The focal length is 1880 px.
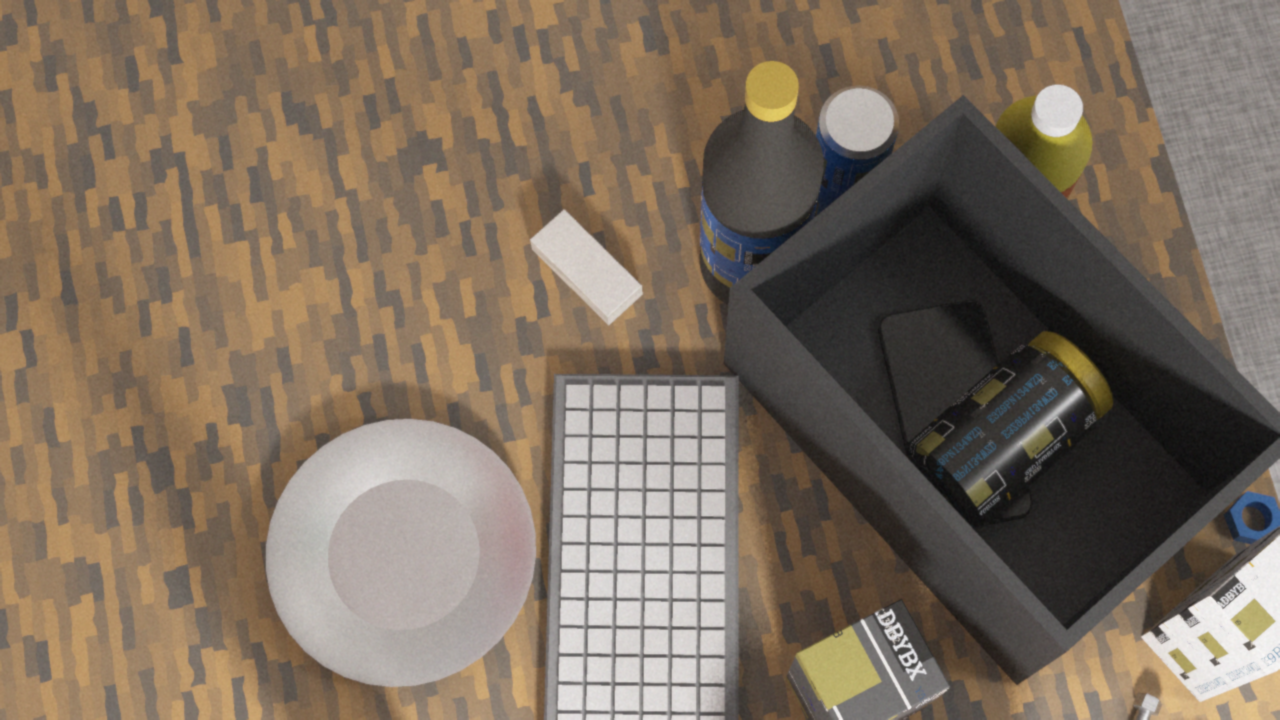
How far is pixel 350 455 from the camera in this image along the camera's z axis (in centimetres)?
131.4

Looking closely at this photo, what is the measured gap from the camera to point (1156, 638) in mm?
1256

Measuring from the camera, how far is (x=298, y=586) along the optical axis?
1290 mm

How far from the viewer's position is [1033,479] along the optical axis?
1.254 meters

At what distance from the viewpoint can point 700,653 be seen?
1.271 m

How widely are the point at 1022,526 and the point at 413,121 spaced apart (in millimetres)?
531

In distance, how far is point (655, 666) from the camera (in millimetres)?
1266

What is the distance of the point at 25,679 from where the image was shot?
4.226 ft

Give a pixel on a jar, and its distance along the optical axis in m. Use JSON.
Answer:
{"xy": [1011, 427], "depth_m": 1.235}

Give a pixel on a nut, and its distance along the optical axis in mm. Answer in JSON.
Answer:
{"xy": [1258, 503], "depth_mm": 1294}

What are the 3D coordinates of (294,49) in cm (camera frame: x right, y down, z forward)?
(-26.0, -23.4, 141.8)

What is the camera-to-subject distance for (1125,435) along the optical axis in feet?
4.327

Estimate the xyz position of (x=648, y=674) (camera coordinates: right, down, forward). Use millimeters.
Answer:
(6, 211, 1264)

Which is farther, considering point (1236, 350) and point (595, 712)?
point (1236, 350)

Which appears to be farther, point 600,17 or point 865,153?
point 600,17

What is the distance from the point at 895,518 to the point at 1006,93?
0.358m

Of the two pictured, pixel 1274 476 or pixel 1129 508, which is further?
pixel 1274 476

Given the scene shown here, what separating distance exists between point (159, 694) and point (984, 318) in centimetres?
62.9
